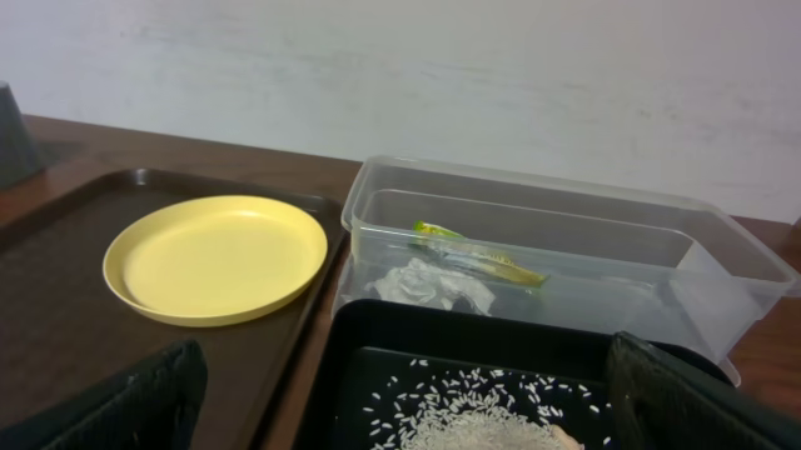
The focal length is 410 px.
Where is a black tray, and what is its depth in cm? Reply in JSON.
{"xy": [76, 336], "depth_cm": 29.0}
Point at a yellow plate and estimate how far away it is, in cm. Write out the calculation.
Pixel: (215, 260)
Edge pixels: (104, 261), (323, 261)
Apparent size = 323 - 104 = 219 px
True size ~ 18.1 cm
Distance = focal length * true size / apparent size = 410 * 18.1 / 219 = 33.9 cm
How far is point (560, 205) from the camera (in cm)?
38.2
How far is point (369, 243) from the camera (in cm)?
31.1
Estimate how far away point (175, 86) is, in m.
0.587
